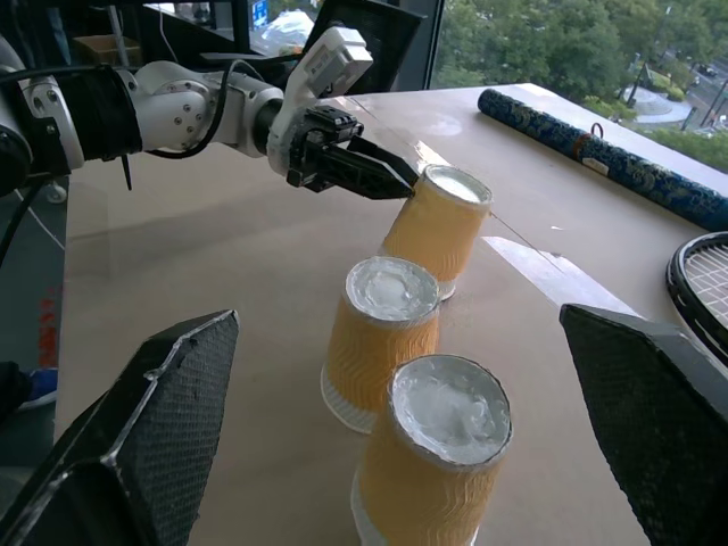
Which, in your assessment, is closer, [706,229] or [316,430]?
[316,430]

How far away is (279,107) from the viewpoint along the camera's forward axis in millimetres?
346

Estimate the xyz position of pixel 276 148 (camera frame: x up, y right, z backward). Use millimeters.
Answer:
(94, -61, -340)

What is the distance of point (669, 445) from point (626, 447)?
0.01 m

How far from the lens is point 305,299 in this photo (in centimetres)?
34.6

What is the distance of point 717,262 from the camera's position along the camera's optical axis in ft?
1.37

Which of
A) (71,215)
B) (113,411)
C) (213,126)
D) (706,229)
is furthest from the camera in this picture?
(706,229)

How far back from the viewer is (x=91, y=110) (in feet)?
0.96

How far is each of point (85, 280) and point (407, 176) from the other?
10.12 inches

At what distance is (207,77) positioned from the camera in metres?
0.35

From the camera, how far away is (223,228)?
410 mm

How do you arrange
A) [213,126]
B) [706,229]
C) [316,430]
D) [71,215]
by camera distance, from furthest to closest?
1. [706,229]
2. [71,215]
3. [213,126]
4. [316,430]

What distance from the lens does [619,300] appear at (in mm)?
379

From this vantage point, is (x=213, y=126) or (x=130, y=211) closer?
(x=213, y=126)

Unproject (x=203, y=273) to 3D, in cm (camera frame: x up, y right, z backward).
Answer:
(-0.1, -12.4, -36.0)

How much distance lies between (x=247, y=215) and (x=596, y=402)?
1.253ft

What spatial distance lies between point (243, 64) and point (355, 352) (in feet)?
0.88

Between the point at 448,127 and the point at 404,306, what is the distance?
51.0 cm

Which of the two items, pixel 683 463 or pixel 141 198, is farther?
pixel 141 198

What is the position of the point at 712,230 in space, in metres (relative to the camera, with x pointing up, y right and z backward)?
(0.047, 0.390, -0.486)

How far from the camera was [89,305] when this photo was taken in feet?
1.06

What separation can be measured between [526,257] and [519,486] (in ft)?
0.75

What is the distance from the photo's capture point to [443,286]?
0.34 metres
